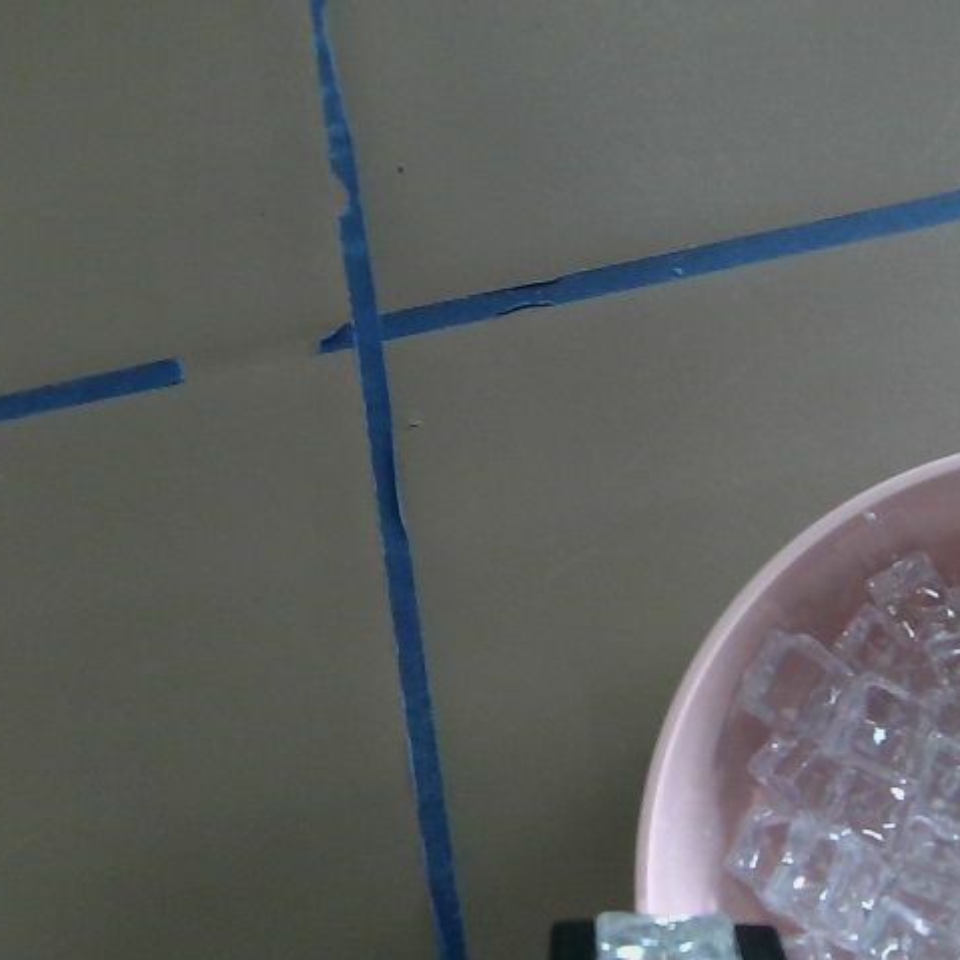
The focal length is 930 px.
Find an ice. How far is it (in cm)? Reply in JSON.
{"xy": [792, 686], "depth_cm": 26.0}
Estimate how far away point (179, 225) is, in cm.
35.2
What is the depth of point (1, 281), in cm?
35.8
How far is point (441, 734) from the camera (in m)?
0.314
